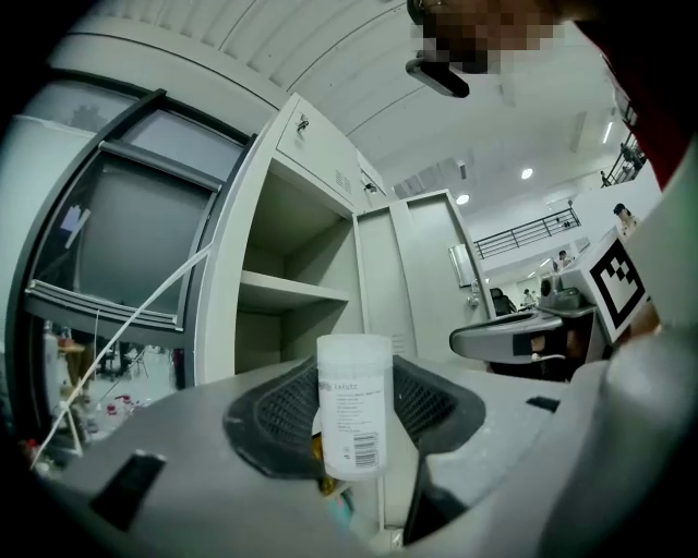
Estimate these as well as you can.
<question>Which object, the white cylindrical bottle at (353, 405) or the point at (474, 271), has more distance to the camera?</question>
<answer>The point at (474, 271) lies farther out.</answer>
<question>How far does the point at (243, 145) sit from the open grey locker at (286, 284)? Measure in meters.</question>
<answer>I get 1.59 meters.</answer>
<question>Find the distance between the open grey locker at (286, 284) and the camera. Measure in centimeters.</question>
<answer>The camera is 28 centimeters from the open grey locker at (286, 284).</answer>
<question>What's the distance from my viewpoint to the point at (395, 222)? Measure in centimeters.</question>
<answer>Around 38 centimeters.</answer>
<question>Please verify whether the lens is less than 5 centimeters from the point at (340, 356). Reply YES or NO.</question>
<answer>NO</answer>
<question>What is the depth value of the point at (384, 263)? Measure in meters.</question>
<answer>Estimated at 0.37 meters.</answer>
